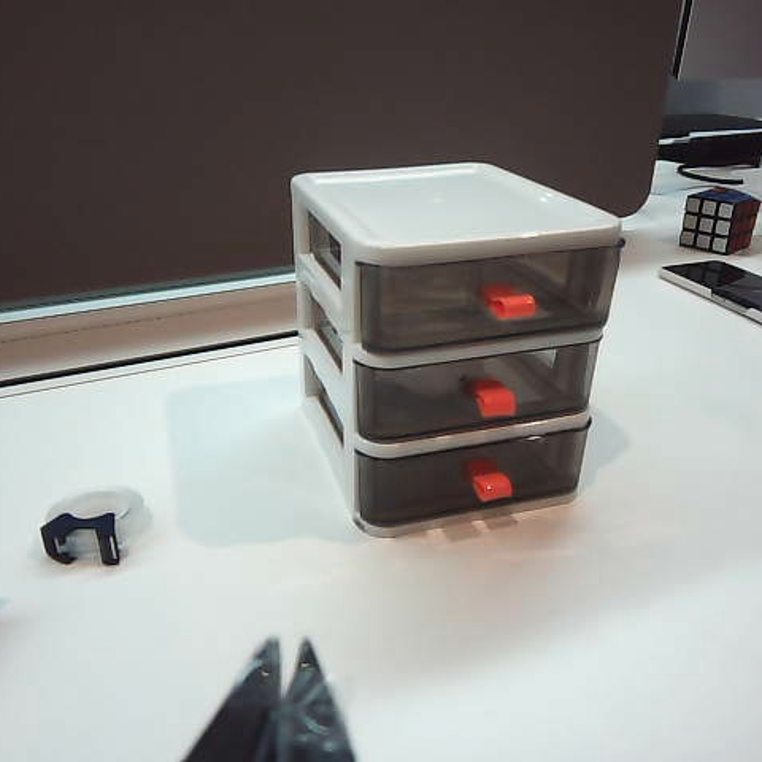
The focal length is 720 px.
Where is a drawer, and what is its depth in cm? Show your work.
Pixel: (437, 484)
Edge pixels: (355, 493), (578, 467)
Size in the image = sqrt((578 - 355)^2 + (493 - 467)^2) = 225 px
Physical size: about 12.6 cm
Distance from the camera = focal length * physical size / size in the image = 720 * 12.6 / 225 = 40.3 cm
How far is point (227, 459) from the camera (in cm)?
45.3
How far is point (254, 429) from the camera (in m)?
0.485
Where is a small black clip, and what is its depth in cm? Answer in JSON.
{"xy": [56, 531], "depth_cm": 36.5}
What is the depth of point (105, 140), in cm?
61.1
